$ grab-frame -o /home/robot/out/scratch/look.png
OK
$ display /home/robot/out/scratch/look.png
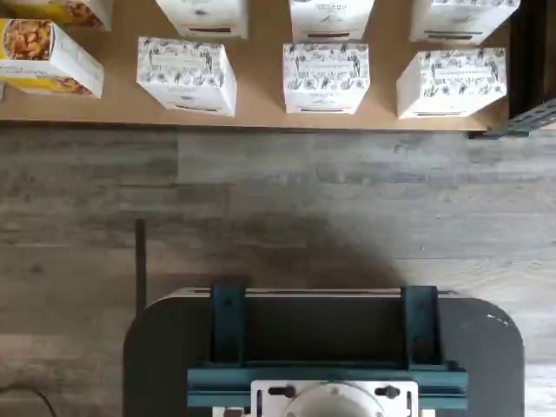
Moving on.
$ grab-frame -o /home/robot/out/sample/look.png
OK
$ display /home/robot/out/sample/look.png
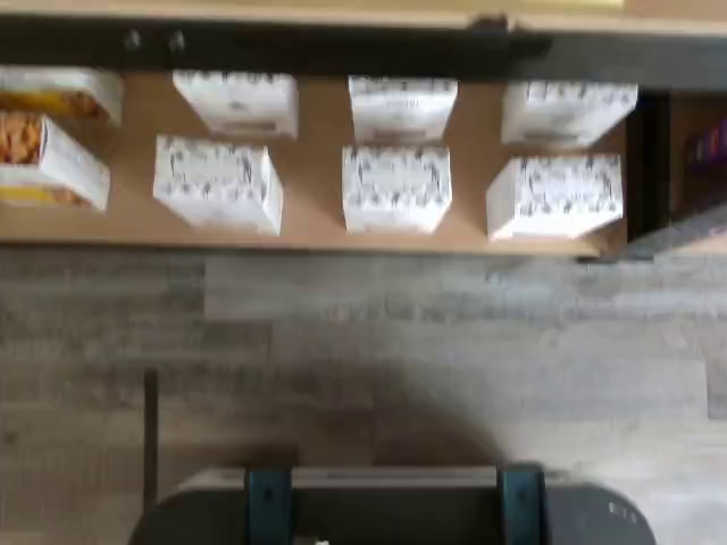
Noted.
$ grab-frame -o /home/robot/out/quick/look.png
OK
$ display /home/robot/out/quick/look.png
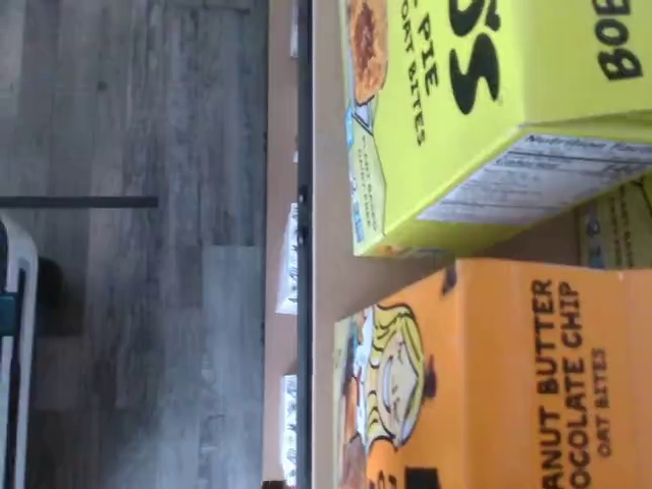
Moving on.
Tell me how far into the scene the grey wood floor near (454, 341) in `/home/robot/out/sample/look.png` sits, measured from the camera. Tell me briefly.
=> 98.5 centimetres or so.
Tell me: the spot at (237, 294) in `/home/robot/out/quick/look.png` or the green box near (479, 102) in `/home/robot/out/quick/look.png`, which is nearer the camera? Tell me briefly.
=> The green box near (479, 102) in `/home/robot/out/quick/look.png` sits closer.
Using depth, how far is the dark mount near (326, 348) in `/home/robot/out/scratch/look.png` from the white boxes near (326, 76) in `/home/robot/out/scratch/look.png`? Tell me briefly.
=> That's roughly 36.6 centimetres.
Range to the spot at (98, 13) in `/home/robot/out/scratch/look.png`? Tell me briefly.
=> It's about 86.2 centimetres away.
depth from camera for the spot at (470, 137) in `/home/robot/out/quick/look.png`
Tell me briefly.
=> About 15.2 centimetres from the camera.
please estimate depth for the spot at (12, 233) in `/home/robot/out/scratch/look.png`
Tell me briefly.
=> 100.5 centimetres, roughly.
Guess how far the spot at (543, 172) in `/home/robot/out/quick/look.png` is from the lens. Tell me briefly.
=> About 15.6 centimetres.
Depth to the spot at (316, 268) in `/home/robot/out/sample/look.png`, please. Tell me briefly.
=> Its depth is about 99.4 centimetres.
